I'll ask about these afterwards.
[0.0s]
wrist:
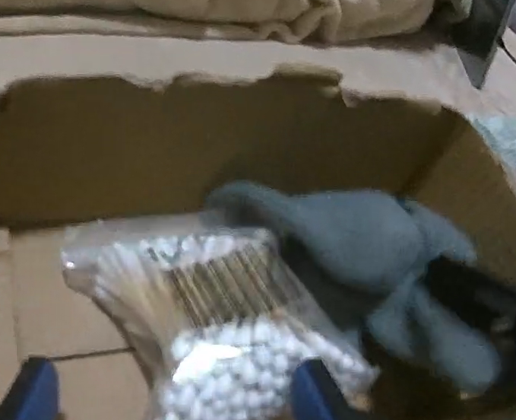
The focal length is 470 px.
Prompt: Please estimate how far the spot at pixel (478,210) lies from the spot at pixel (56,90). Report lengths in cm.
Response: approximately 18.2 centimeters

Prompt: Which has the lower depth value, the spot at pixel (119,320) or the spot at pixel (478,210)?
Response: the spot at pixel (119,320)

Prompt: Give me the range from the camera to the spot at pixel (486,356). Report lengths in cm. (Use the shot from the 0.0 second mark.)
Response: approximately 13.3 centimeters

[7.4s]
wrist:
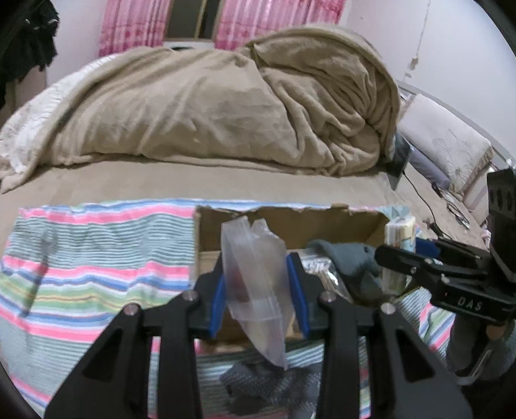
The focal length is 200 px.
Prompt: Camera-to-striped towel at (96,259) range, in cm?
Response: approximately 18.2 centimeters

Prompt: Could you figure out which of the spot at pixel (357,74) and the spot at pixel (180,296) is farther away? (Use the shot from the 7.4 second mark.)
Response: the spot at pixel (357,74)

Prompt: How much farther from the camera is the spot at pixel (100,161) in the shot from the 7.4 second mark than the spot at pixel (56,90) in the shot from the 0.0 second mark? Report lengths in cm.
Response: 19.2 centimeters

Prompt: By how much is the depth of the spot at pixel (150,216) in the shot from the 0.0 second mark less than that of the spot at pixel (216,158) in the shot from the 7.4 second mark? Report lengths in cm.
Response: 21.7 centimeters

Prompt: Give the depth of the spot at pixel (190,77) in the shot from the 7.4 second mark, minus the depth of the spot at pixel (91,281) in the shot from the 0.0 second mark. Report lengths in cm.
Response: 20.5 centimeters

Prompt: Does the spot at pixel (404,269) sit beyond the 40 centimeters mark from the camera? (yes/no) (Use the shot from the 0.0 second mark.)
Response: no

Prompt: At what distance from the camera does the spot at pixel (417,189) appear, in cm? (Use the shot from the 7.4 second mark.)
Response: approximately 65.4 centimeters

